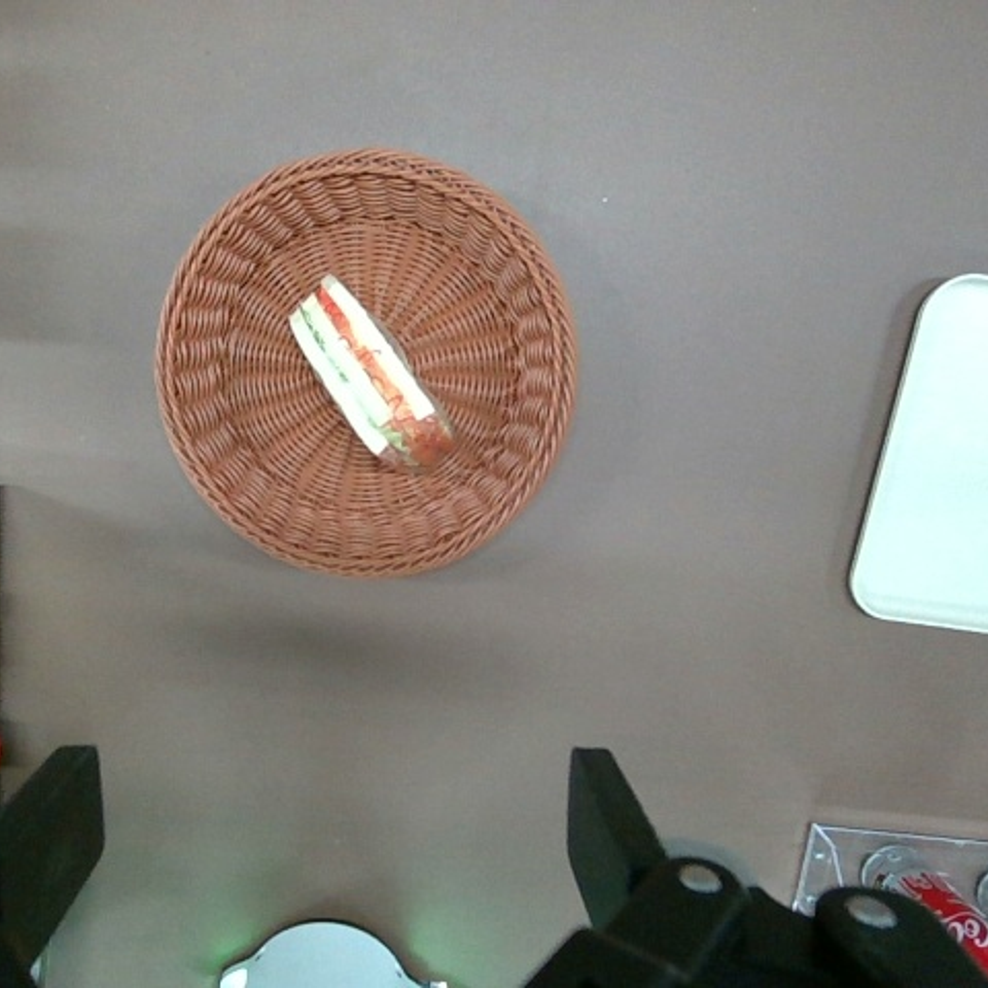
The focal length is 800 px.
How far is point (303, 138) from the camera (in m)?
0.575
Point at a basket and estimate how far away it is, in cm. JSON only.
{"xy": [254, 474], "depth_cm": 60.5}
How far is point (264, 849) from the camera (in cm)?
69.4
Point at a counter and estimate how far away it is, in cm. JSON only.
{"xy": [725, 165], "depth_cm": 57.2}
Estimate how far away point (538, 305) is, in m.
0.550
